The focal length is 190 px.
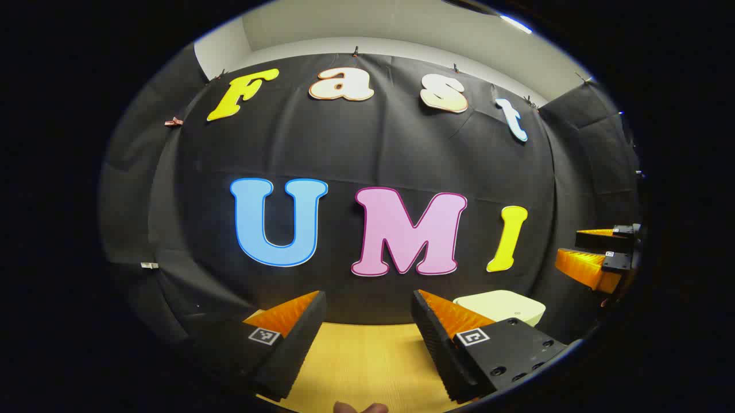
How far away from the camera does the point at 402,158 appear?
54.3 centimetres

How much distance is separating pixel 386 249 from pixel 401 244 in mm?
48

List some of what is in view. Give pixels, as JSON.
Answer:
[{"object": "bin", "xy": [505, 307]}]

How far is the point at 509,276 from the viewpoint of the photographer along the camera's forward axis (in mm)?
555

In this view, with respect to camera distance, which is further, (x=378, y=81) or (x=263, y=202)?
(x=378, y=81)

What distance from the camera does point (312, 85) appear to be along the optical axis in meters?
0.525

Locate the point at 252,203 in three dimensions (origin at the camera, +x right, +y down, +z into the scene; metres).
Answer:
(-0.359, -0.030, 0.491)

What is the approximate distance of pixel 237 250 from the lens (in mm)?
498

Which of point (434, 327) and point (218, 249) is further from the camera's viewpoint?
point (218, 249)

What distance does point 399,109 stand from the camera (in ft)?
1.800

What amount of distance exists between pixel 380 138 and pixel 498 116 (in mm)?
583

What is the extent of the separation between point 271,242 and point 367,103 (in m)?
0.612

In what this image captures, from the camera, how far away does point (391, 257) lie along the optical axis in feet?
1.786

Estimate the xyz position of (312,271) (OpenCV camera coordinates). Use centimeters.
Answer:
(-17.6, 21.1, 53.0)

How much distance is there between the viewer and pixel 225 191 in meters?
0.488

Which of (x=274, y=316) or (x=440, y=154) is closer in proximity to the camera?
(x=274, y=316)

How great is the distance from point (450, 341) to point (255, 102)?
862mm

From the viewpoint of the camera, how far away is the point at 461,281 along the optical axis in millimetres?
553
